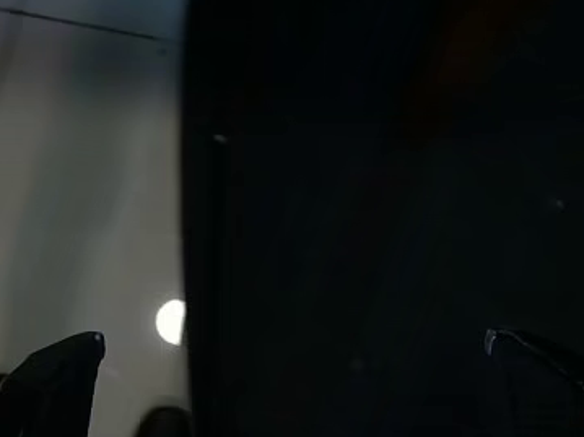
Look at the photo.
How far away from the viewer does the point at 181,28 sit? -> It's about 756mm away.
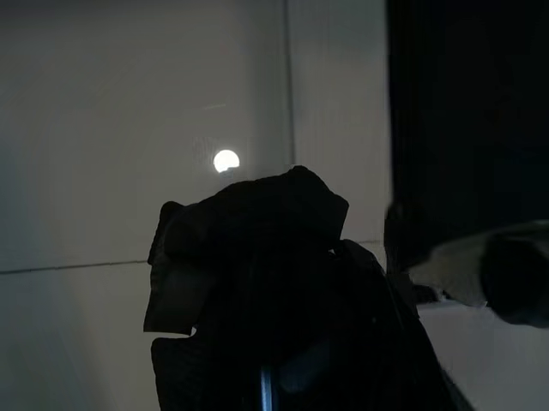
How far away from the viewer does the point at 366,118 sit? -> It's about 645mm away.
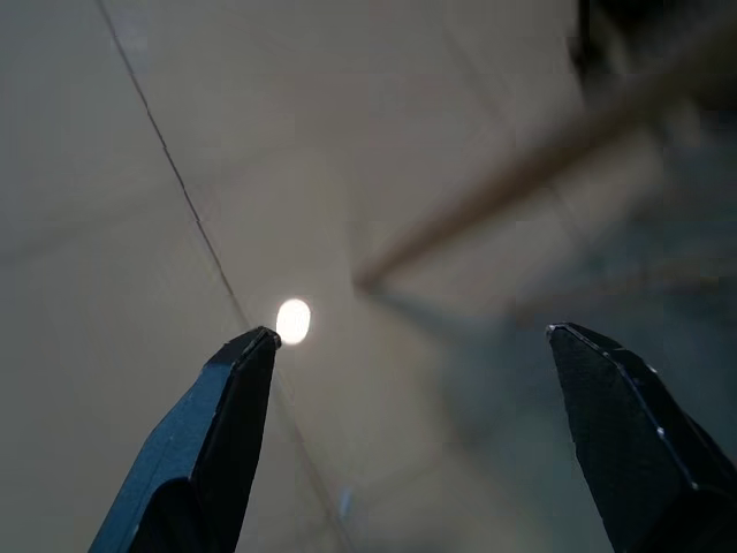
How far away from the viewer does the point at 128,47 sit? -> It's about 857mm away.
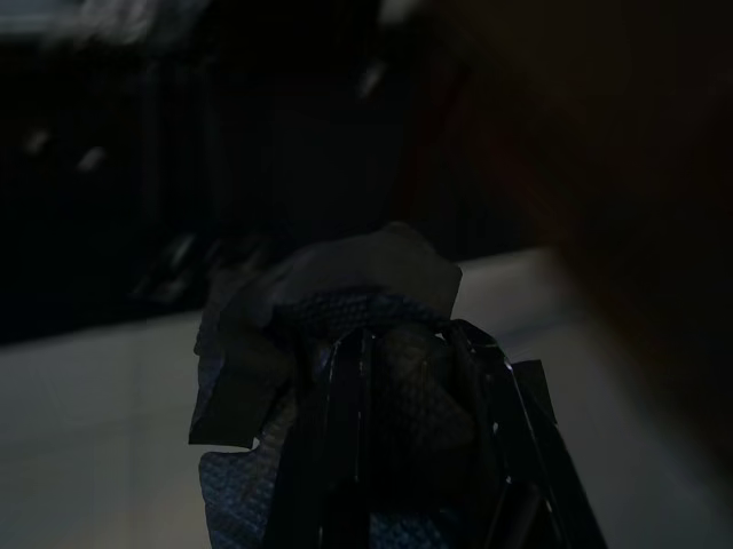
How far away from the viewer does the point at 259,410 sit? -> It's about 120mm away.
